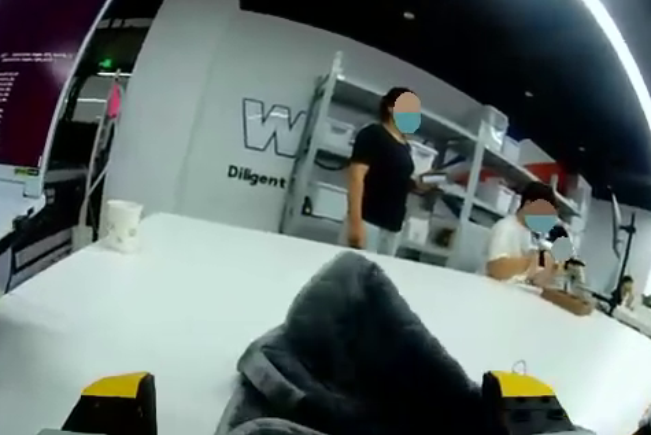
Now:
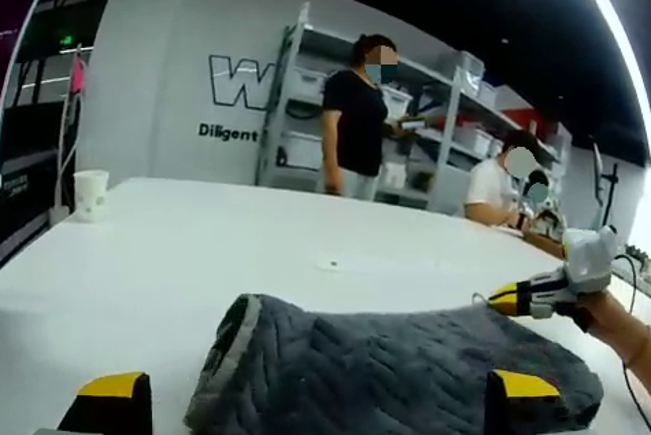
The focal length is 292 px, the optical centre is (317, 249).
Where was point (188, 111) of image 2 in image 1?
[219, 152]
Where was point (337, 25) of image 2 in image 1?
[368, 77]
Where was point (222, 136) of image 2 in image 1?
[250, 180]
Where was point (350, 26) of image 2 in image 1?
[380, 78]
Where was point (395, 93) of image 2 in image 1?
[421, 148]
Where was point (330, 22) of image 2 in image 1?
[362, 74]
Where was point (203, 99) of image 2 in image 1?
[234, 141]
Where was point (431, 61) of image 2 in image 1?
[457, 116]
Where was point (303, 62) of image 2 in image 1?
[334, 113]
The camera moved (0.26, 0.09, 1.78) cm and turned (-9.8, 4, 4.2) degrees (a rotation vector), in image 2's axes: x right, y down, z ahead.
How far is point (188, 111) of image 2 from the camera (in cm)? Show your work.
Match in image 1: (219, 152)
Lens distortion: too large to triangulate
Depth ≈ 211.5 cm
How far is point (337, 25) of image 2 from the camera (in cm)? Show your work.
Match in image 1: (368, 77)
Lens distortion: too large to triangulate
Depth ≈ 221.1 cm
